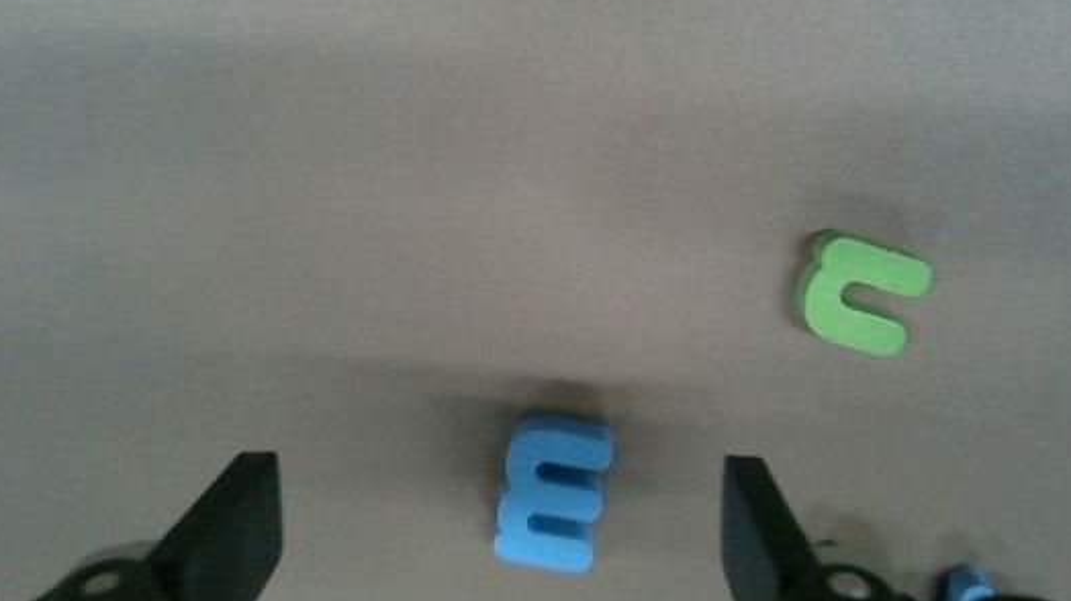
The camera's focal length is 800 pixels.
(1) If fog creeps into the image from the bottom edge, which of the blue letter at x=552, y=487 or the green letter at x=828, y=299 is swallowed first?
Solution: the blue letter
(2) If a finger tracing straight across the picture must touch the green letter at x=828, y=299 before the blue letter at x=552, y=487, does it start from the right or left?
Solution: right
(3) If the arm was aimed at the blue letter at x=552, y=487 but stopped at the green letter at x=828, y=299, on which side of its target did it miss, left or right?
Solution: right
